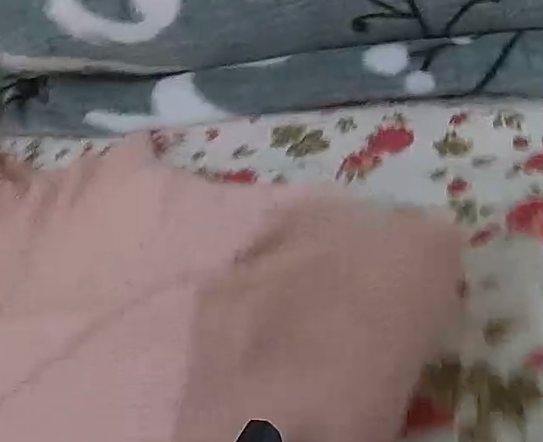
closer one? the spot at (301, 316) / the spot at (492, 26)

the spot at (301, 316)

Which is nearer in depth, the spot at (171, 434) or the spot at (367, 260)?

the spot at (171, 434)

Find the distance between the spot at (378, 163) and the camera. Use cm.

22.8cm

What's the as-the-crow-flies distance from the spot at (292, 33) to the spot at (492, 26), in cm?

10.4cm

